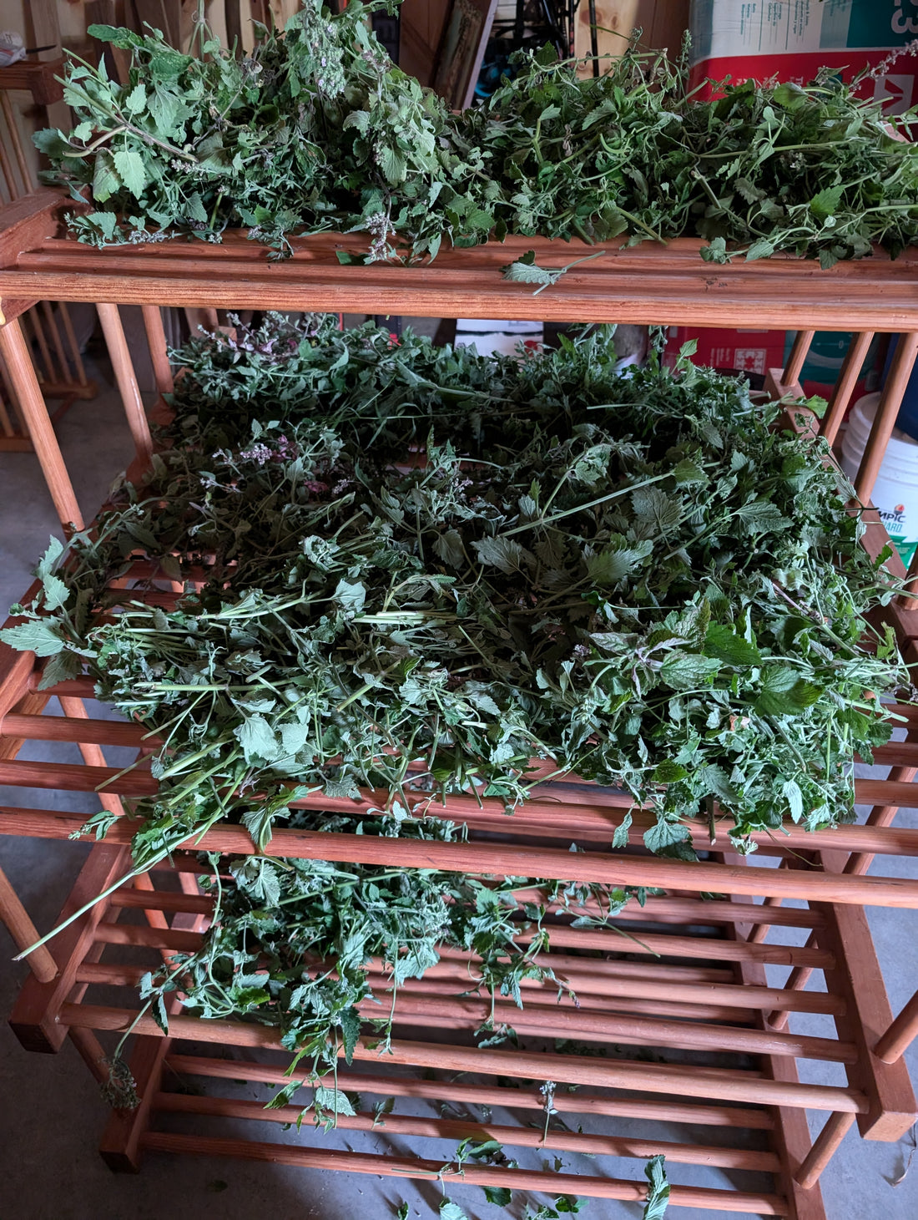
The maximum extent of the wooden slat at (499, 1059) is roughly 2.5ft.
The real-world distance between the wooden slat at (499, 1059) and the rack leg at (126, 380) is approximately 2.5ft.
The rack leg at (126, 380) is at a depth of 4.1ft.
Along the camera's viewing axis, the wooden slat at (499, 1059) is 3.9ft out.
